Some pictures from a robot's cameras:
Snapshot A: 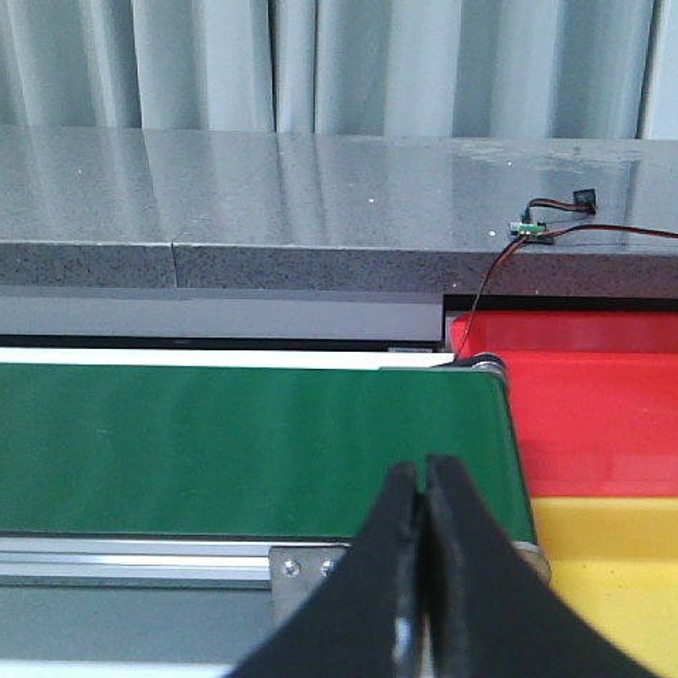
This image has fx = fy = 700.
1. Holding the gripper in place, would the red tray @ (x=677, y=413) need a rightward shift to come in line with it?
no
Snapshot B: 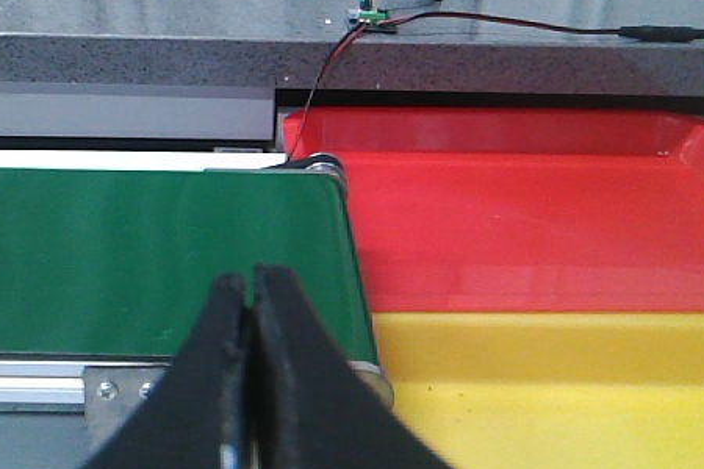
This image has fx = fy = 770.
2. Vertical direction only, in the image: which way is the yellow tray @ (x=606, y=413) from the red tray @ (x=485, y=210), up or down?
down
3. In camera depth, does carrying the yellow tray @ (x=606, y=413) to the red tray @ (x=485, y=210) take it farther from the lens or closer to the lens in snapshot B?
farther
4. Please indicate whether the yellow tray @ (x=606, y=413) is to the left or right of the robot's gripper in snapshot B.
right
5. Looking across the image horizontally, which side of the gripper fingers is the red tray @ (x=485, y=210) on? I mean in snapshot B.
right
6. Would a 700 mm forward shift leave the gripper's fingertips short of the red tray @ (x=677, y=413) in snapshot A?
no
